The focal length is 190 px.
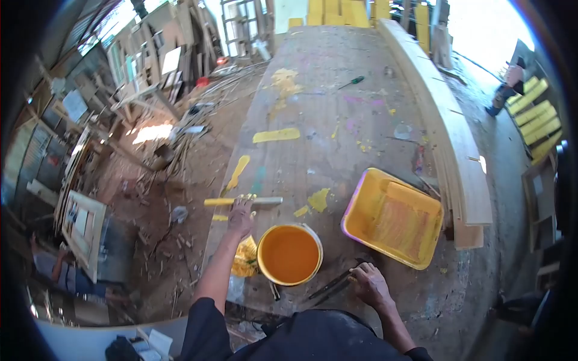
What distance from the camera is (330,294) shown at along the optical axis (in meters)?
0.57

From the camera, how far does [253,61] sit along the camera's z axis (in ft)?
8.30

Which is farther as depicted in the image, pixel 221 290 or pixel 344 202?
pixel 344 202

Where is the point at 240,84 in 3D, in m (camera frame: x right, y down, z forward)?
(-0.651, -1.458, 2.262)

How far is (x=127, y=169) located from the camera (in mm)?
2222

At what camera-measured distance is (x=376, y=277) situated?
0.42 m

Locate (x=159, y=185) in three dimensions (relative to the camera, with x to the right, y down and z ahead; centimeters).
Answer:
(-158.8, -3.5, 191.8)

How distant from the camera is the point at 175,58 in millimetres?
2244

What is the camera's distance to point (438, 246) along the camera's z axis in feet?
1.79

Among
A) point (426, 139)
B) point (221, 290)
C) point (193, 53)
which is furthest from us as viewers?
point (193, 53)

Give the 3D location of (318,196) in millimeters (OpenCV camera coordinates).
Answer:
(125, 35, 726)

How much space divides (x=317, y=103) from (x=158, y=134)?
8.591 ft

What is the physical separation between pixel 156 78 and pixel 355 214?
162.43 inches

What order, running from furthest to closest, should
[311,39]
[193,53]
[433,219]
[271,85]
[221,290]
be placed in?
1. [193,53]
2. [311,39]
3. [271,85]
4. [433,219]
5. [221,290]

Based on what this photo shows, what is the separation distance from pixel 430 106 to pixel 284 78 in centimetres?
89.6

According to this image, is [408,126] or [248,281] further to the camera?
[408,126]

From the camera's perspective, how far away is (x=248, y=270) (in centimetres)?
63.6

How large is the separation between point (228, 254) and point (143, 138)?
3.24 m

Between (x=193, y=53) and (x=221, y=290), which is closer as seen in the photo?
(x=221, y=290)

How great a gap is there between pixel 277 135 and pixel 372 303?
0.79 meters

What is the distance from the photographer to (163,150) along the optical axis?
82.00 inches

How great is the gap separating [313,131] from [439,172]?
0.64 m

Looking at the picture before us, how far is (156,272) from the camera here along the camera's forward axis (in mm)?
1495
